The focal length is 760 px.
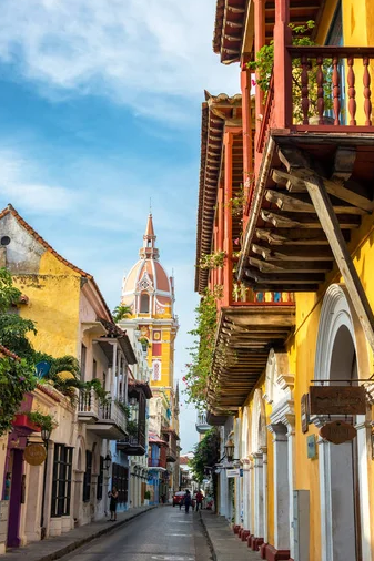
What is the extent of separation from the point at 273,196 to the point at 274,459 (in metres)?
8.39

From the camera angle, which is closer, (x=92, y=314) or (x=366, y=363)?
(x=366, y=363)

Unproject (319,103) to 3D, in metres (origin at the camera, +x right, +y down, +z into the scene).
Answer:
(1.10, -1.47, 6.32)

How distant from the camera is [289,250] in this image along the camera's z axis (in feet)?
27.3

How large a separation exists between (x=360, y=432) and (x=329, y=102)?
3.17 meters

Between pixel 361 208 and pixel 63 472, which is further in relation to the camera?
pixel 63 472

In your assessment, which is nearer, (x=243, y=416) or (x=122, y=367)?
(x=243, y=416)

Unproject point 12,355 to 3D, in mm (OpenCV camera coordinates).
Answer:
(-3570, 1534, 15680)

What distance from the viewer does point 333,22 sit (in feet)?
30.5

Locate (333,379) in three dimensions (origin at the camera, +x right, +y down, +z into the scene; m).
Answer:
(1.58, 1.07, 8.26)

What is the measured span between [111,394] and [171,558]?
53.3 ft

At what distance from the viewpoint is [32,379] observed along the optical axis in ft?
53.3

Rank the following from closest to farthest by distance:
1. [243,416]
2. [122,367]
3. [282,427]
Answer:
[282,427] → [243,416] → [122,367]

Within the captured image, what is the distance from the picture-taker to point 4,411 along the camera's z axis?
1476 centimetres

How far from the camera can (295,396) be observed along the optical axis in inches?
452

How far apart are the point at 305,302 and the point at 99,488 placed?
964 inches

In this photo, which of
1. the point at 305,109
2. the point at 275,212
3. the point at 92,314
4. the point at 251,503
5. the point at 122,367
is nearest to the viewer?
the point at 305,109

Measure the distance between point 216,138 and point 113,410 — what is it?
16.7 metres

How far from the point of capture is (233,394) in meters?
20.7

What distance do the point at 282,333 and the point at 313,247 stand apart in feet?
14.8

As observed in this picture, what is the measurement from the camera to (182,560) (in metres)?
16.9

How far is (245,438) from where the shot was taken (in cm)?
2161

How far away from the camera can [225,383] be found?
1855 centimetres
